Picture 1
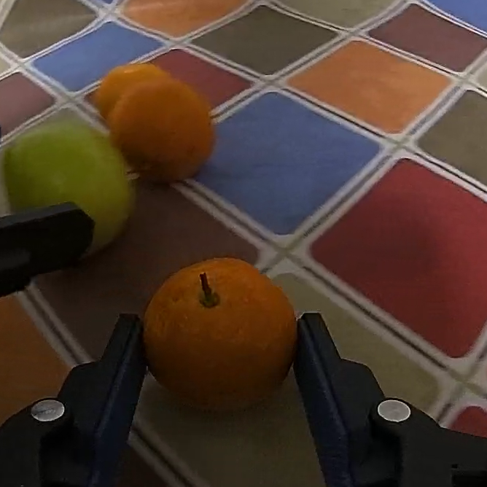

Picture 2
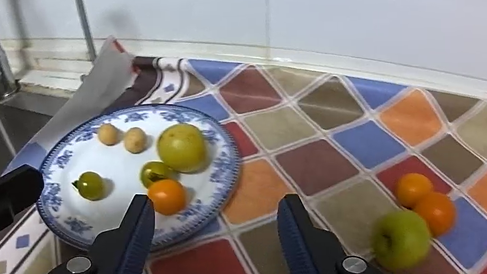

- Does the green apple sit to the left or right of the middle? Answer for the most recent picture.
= right
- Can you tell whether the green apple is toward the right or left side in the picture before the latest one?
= left
